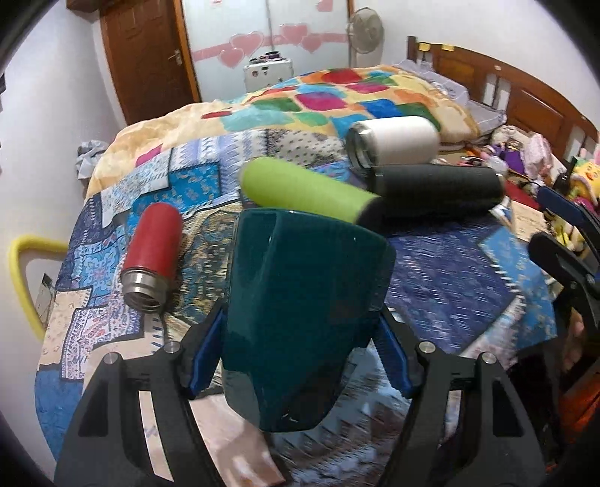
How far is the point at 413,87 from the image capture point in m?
0.773

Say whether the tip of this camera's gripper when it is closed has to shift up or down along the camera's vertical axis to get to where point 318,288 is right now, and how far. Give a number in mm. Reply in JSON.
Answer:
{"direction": "up", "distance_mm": 19}

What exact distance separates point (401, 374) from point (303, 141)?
0.537 m

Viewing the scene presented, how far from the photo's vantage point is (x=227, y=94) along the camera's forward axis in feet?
5.415

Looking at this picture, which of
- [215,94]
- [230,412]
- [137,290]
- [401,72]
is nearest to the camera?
[230,412]

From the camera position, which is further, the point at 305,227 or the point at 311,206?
the point at 311,206

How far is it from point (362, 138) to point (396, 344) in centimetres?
25.8

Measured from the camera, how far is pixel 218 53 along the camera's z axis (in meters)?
1.348

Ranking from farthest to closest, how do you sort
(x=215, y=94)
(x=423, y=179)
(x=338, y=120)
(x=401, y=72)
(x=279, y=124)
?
1. (x=215, y=94)
2. (x=401, y=72)
3. (x=338, y=120)
4. (x=279, y=124)
5. (x=423, y=179)

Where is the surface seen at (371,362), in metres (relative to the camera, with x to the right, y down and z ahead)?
(0.054, 0.093, 0.154)

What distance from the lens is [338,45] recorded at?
1571mm

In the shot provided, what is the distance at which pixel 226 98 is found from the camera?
1.676 meters

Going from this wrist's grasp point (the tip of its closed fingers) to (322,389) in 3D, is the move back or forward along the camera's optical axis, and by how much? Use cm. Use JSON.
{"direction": "back", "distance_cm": 4.8}

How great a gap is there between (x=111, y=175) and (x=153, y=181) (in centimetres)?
21.9

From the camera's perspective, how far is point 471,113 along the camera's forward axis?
2.622ft

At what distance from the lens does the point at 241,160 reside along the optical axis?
0.469 metres

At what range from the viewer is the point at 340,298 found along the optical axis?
0.079 metres

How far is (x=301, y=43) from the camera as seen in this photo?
148.8 cm

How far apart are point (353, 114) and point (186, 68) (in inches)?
65.50

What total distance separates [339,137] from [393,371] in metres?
0.596

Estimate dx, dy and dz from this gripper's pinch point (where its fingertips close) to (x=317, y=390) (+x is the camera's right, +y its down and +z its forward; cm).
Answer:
(0.7, 2.7, -4.9)

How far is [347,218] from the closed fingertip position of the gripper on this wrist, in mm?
84

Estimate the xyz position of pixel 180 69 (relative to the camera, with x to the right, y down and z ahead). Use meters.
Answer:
(-1.279, -1.817, 1.674)

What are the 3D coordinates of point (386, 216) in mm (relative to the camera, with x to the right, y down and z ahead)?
(89, -26, 228)

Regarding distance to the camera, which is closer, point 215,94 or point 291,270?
point 291,270

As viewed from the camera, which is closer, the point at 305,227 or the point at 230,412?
the point at 305,227

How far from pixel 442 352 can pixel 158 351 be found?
4.06 inches
